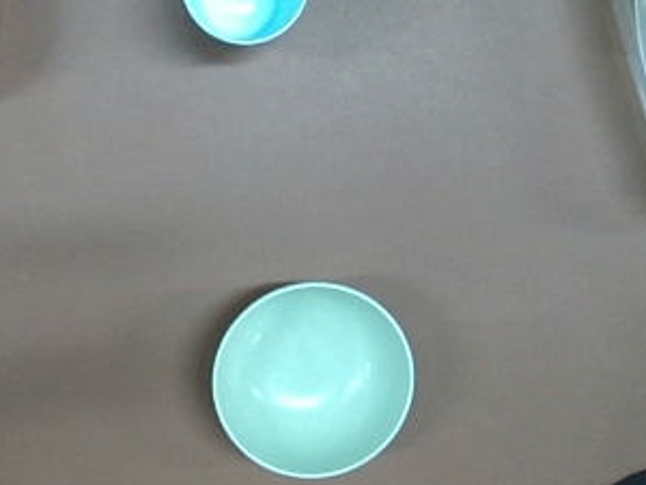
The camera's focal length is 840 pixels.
Of the surface at (640, 458) and the surface at (184, 24), the camera is farther from the surface at (640, 458).
The surface at (270, 164) lies at roughly 58.7 cm from the camera.
The surface at (46, 438) is at a depth of 58.8 cm.
The 3D distance between the surface at (640, 458) and the surface at (46, 438) comes to 44.6 cm.
The surface at (470, 46) appears at a camera distance of 59.7 cm.
Measured from the camera, the surface at (136, 216) is 57.6 cm away.
From the lens, the surface at (399, 242) is about 61.0 cm away.
